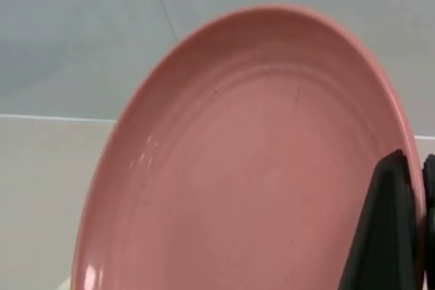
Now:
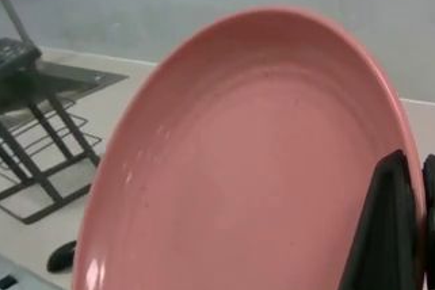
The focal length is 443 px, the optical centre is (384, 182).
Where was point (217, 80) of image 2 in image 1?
moved
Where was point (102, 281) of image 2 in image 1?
moved
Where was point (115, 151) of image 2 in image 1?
moved
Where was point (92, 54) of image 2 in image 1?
out of view
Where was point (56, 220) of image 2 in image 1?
out of view
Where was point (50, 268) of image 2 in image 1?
out of view
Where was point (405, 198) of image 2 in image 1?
on the gripper
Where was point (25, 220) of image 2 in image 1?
out of view
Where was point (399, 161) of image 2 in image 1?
on the gripper
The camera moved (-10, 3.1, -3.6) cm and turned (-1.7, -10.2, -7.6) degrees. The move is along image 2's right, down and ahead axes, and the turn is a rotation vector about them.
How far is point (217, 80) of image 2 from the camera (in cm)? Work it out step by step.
Match in image 1: it moved, so can't triangulate
Depth by eye ≈ 17.4 cm
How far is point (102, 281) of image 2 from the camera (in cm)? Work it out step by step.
Match in image 1: it moved, so can't triangulate
Depth by eye ≈ 17.9 cm
